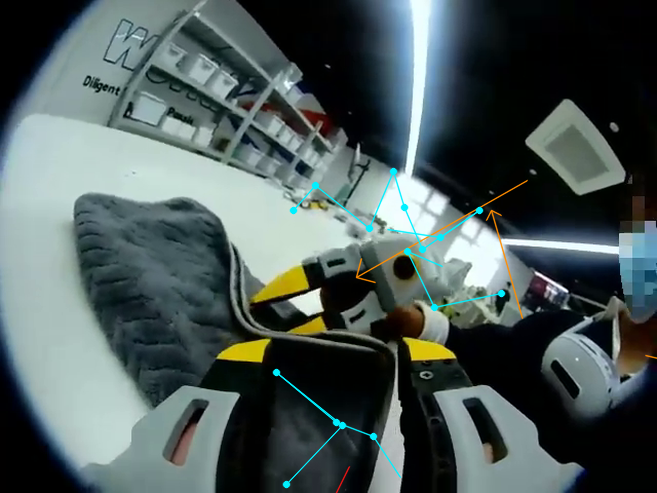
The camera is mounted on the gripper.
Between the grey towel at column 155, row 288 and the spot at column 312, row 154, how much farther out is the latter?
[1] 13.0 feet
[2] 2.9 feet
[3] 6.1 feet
1
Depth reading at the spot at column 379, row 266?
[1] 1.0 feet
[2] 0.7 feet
2
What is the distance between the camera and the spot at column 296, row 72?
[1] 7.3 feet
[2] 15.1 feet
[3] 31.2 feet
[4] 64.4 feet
1
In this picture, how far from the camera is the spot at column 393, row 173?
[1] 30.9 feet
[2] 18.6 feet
2
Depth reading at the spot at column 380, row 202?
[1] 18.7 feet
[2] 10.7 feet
1
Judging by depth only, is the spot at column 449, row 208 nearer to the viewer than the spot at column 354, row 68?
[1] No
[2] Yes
1
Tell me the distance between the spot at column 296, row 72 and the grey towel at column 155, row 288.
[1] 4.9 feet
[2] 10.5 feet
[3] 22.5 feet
2
